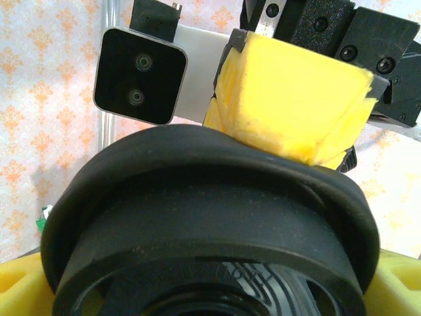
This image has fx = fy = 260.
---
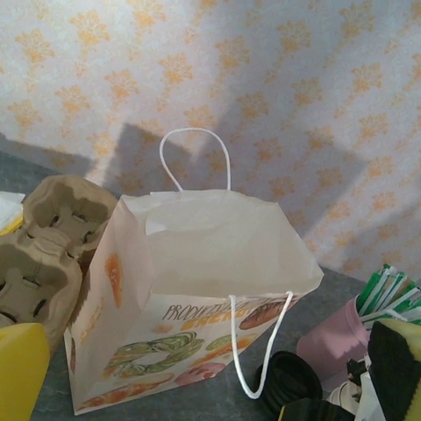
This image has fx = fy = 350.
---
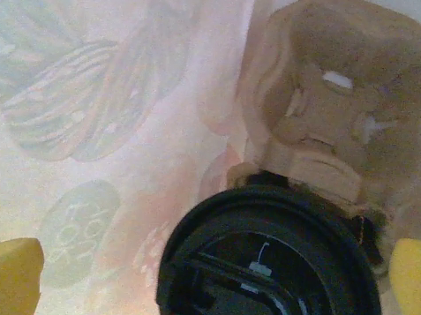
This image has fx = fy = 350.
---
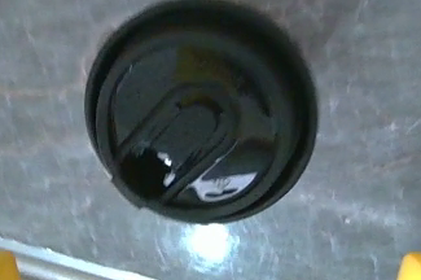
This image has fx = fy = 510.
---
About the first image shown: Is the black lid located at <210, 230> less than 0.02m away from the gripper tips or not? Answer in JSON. {"answer": false}
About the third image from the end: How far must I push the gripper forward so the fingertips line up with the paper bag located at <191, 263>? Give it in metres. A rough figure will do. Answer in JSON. {"answer_m": 0.32}
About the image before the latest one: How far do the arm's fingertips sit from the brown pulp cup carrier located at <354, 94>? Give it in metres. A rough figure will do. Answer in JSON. {"answer_m": 0.17}
